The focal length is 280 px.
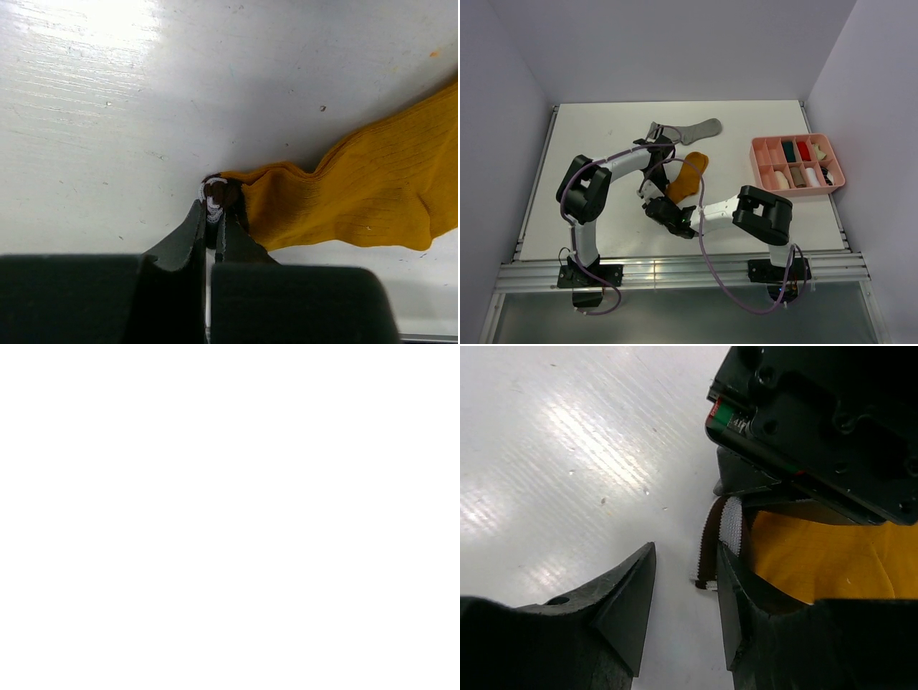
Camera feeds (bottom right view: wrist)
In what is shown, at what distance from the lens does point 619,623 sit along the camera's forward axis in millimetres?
85

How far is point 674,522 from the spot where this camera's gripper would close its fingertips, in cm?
2.0

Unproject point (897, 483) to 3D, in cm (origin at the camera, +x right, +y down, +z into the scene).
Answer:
(5.1, -0.8, 7.0)

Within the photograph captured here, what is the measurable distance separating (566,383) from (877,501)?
0.159 meters

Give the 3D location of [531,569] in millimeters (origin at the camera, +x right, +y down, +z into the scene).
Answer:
(-84, 27, 143)

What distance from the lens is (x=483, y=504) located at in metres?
0.141

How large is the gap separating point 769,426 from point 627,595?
67mm

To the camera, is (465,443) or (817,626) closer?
(817,626)

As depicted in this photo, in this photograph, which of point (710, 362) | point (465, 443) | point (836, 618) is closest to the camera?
point (836, 618)

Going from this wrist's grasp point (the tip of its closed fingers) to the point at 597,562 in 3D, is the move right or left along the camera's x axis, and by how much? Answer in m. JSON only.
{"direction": "left", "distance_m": 0.047}

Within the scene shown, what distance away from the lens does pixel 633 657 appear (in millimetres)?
102

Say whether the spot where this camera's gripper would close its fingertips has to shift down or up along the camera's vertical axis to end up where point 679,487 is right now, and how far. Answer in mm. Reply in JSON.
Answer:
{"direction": "up", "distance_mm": 35}

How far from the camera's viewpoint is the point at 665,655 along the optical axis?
0.507ft

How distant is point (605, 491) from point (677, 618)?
0.081 meters

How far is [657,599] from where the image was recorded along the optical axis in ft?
0.511

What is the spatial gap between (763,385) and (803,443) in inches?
0.66

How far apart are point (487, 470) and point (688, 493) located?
0.105 m

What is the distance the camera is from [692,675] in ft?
0.515

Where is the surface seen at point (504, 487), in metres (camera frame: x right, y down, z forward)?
(-0.098, -0.015, 0.143)

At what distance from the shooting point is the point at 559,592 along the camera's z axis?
0.145 meters

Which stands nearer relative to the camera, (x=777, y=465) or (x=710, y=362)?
(x=777, y=465)

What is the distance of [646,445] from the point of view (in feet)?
0.527

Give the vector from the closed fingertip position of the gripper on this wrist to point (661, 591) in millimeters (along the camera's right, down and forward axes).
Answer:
(-13, 23, 7)

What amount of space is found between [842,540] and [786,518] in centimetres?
4.0

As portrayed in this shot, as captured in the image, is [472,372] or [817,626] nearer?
[817,626]

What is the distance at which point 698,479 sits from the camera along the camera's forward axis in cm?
16.6

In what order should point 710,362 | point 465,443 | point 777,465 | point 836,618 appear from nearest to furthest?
point 836,618 < point 777,465 < point 465,443 < point 710,362
